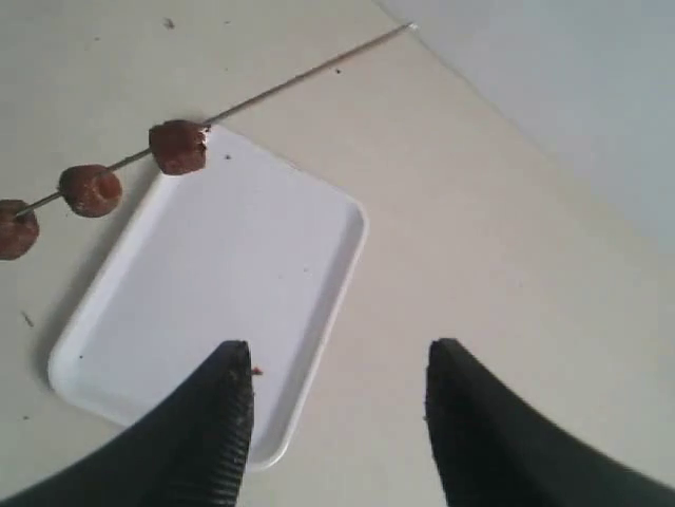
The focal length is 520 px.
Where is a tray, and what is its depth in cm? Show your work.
Pixel: (239, 248)
Edge pixels: (112, 251), (326, 340)
Apparent span = √((326 − 112)² + (340 − 251)²) = 232 px
Physical span ≈ 19.9 cm
Distance = focal length × physical span / apparent span = 520 × 19.9 / 232 = 44.6 cm
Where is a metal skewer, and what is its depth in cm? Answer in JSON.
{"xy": [397, 31], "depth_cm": 60.5}
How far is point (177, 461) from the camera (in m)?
0.071
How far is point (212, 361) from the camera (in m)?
0.104
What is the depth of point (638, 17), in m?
0.463
